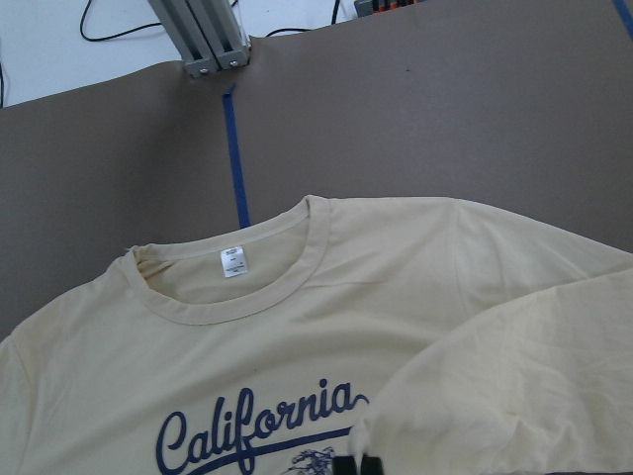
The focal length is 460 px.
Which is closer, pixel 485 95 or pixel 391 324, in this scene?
pixel 391 324

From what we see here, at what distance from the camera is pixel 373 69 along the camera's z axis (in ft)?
1.526

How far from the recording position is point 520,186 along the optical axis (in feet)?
1.323

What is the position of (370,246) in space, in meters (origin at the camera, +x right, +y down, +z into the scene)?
(0.046, 0.010, 0.402)

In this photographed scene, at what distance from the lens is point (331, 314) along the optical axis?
38.7 cm

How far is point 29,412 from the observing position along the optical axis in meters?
0.392

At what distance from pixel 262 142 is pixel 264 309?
166mm

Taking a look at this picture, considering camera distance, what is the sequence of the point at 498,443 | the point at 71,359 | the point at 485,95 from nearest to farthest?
the point at 498,443 < the point at 71,359 < the point at 485,95

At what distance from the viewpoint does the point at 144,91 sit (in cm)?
49.4

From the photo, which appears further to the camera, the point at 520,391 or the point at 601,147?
the point at 601,147

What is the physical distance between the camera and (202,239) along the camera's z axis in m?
0.426

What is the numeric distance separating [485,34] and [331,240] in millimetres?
266

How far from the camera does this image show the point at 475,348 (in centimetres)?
29.9

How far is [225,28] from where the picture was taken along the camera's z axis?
1.467 feet

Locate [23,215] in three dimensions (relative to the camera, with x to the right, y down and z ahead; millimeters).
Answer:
(-297, -21, 461)

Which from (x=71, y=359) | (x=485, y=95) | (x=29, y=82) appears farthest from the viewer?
(x=29, y=82)

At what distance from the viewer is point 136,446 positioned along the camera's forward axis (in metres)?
0.371

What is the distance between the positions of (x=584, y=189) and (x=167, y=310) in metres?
0.379

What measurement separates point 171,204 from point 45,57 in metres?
0.419

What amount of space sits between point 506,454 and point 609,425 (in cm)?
8.6

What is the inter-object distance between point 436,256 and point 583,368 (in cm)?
13.4

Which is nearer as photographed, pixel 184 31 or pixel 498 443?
pixel 498 443

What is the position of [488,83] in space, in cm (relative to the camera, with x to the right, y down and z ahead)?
(16.5, -14.8, 44.3)
